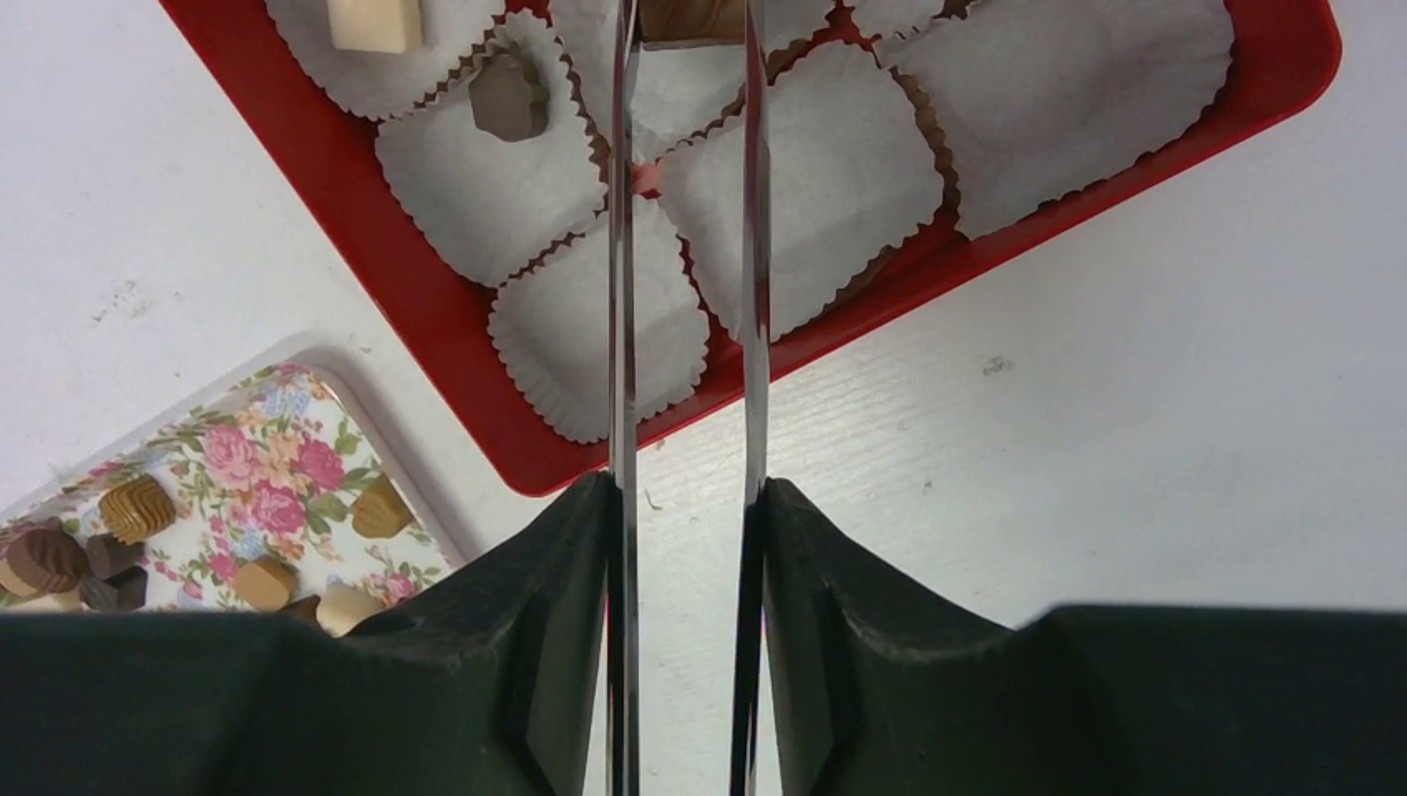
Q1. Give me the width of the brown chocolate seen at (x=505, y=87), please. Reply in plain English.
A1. The breadth of the brown chocolate seen at (x=505, y=87) is about 1.0 inches.

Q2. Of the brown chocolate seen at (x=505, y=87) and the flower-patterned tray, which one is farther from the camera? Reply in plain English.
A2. Depth comparison of the flower-patterned tray and the brown chocolate seen at (x=505, y=87): the farther is the flower-patterned tray.

